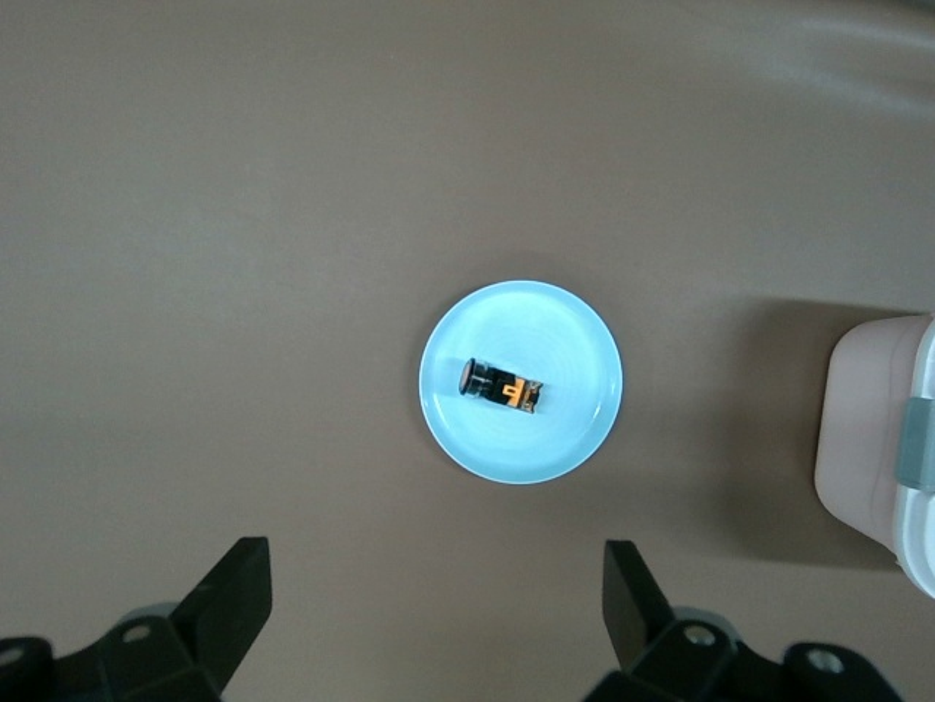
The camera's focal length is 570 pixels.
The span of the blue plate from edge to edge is seven inches.
